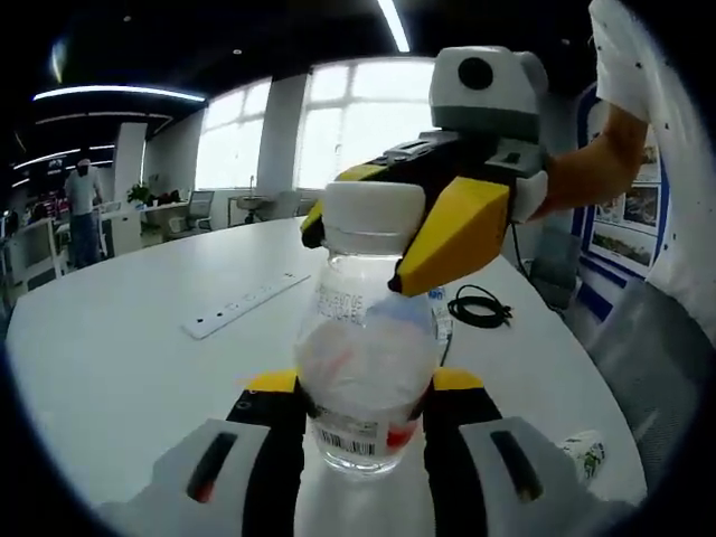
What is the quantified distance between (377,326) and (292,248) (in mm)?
658

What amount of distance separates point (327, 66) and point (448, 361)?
3456 mm

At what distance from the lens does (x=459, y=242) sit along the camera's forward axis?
0.064 metres

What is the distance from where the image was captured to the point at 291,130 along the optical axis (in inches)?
102.06

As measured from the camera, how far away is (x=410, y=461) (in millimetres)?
134

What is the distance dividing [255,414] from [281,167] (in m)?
3.196

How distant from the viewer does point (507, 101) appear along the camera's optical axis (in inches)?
3.66

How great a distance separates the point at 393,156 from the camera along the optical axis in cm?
12.3

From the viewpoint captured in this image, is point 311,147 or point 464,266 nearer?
point 464,266

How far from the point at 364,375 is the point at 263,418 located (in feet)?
0.133

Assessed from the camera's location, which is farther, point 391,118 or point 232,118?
point 232,118

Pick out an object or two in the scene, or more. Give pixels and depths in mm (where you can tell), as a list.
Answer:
- coiled black cable (479, 307)
- bottle (365, 358): 71 mm
- white bench (112, 369)
- power strip (246, 304): 343 mm
- white cap (365, 216): 68 mm

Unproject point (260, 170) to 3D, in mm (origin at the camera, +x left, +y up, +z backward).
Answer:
(1464, 1338, -2882)

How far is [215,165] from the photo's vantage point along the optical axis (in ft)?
10.442

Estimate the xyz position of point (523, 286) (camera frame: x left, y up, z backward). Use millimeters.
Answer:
(-454, -60, -561)

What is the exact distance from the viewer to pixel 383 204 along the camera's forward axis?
66mm

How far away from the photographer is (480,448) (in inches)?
1.79

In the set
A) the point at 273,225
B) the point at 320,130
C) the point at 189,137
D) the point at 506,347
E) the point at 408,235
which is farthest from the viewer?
the point at 189,137
